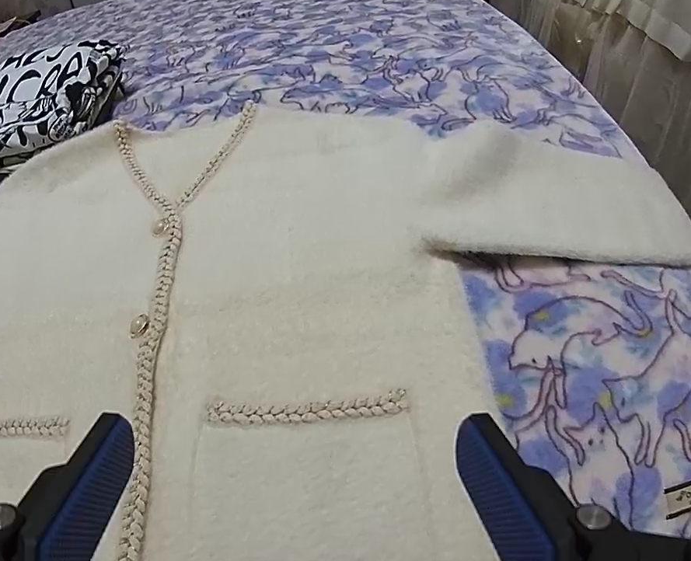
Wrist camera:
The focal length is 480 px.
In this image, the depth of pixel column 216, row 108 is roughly 62.2 centimeters.
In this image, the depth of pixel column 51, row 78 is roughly 63.3 centimeters.
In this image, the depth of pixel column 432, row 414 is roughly 32.3 centimeters.
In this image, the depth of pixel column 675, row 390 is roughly 31.8 centimeters.
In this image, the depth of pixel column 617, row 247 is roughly 41.3 centimeters.
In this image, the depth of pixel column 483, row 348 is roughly 36.7 centimeters.
